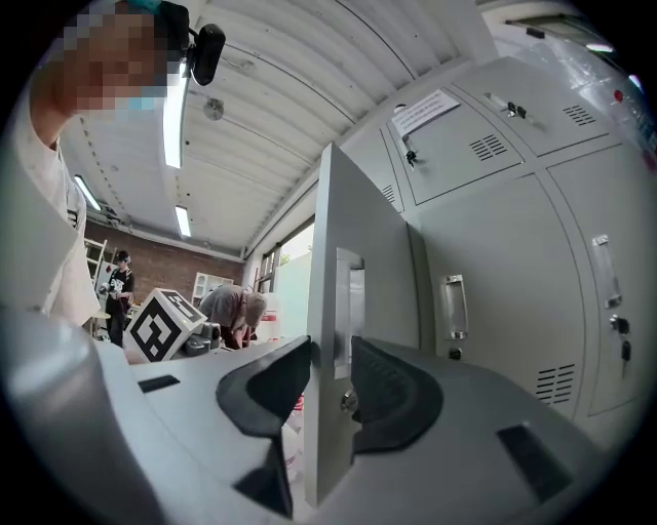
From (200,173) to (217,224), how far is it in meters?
1.49

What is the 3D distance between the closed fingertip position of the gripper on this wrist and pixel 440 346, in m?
0.24

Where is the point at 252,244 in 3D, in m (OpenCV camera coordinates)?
(-2.021, -0.434, 3.777)

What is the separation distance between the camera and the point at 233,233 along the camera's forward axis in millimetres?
3391

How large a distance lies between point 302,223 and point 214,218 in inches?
80.01

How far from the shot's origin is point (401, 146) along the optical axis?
381mm

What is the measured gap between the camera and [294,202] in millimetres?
2226

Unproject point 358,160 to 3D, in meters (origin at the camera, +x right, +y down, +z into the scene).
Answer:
(0.113, -0.392, 0.535)

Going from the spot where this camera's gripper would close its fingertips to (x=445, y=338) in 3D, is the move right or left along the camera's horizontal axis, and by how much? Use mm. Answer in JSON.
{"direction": "right", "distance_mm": 204}

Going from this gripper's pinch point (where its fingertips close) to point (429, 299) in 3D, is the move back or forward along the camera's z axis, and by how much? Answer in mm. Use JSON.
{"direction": "forward", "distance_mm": 149}

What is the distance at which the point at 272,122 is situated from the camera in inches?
48.90

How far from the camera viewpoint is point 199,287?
3604 millimetres

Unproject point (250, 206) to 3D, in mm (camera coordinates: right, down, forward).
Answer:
(-1426, -992, 2551)

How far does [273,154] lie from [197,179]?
4.489 ft

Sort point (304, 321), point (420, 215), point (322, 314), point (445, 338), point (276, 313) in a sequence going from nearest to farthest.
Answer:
point (322, 314) → point (445, 338) → point (420, 215) → point (276, 313) → point (304, 321)

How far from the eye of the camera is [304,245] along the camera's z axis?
8.149ft

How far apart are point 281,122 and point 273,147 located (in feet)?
1.10

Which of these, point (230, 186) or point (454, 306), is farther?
point (230, 186)

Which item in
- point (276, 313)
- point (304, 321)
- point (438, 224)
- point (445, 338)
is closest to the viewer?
point (445, 338)

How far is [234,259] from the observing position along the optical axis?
13.474 feet

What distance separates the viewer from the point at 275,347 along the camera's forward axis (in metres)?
0.08

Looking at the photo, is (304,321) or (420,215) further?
(304,321)

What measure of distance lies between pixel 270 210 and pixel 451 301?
117.62 inches

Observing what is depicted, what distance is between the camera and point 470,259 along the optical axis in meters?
0.21

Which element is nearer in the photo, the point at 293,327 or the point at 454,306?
the point at 454,306

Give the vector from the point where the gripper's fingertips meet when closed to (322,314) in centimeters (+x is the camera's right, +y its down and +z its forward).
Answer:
(0.2, -1.5, 0.1)

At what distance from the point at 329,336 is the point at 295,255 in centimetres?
264.9
